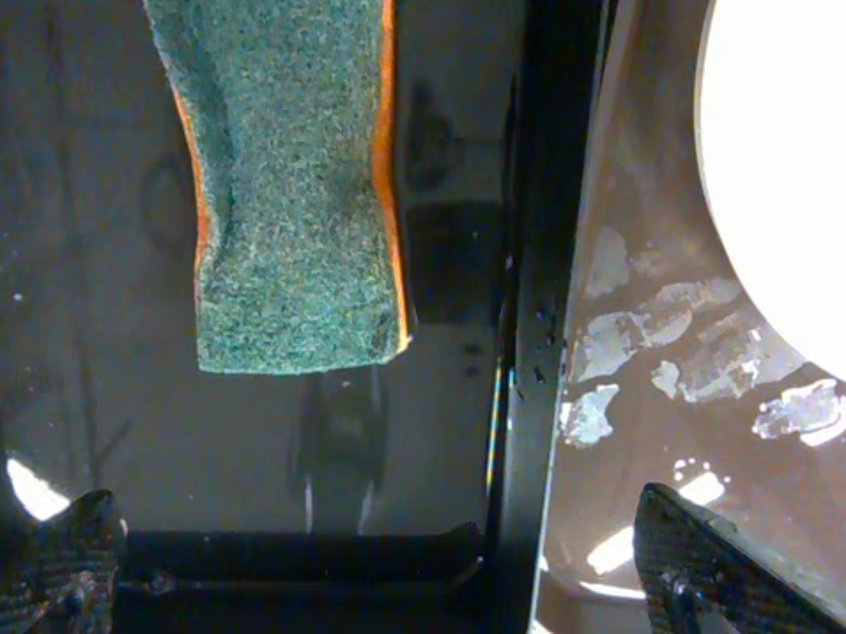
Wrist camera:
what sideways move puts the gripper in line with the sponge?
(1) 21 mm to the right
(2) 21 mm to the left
2
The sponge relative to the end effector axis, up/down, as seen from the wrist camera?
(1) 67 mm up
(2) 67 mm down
1
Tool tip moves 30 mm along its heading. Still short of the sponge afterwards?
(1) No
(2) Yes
2
